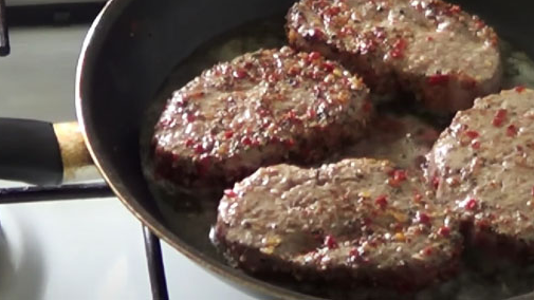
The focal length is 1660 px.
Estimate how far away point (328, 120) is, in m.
0.73
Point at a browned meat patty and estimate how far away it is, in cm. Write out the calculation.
Location: (339, 226)
Edges: (219, 213), (460, 237)
Size in pixels = √((460 - 219)² + (237 - 213)²) = 242 px
Actual size ≈ 10.0 cm
Depth = focal length · actual size / size in pixels = 1660 · 10.0 / 242 = 68.6 cm
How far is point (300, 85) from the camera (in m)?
0.74
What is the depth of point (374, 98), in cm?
76.6
